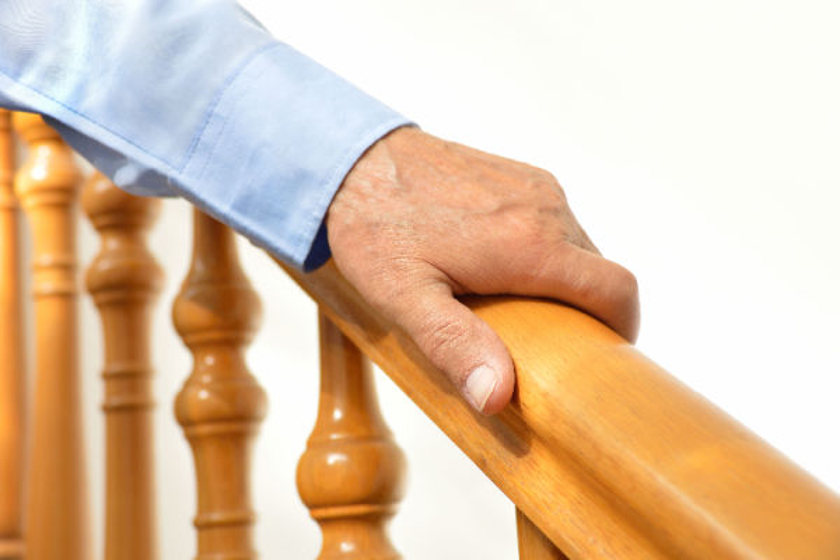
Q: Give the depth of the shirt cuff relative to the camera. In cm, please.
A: About 61.0 cm from the camera.
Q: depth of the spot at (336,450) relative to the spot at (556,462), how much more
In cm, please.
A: Estimated 12.6 cm.
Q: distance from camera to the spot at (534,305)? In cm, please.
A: 56.0 cm, roughly.
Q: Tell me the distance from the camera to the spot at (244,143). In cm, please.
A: The depth is 61.8 cm.
